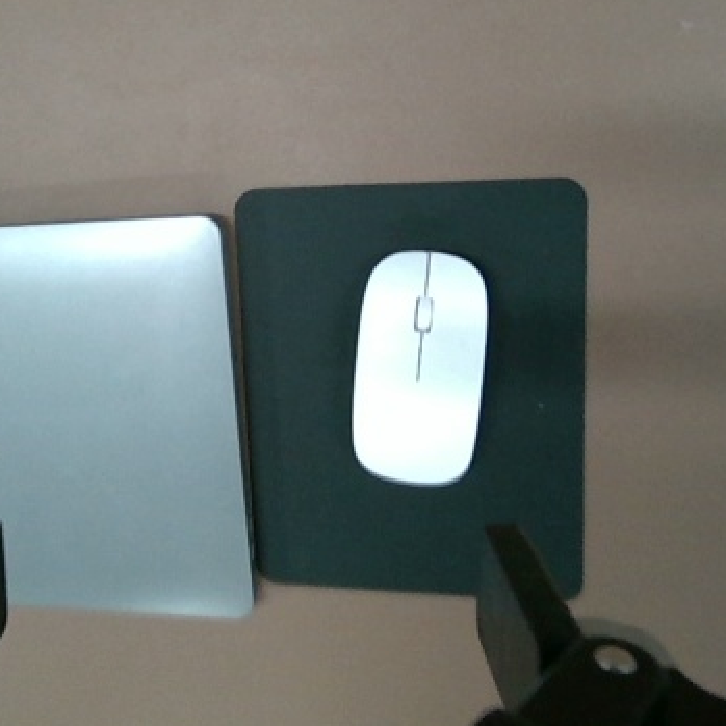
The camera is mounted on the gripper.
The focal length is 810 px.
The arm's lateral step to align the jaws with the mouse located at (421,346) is 7 centimetres right.
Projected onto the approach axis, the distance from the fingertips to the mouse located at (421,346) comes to 21 centimetres.
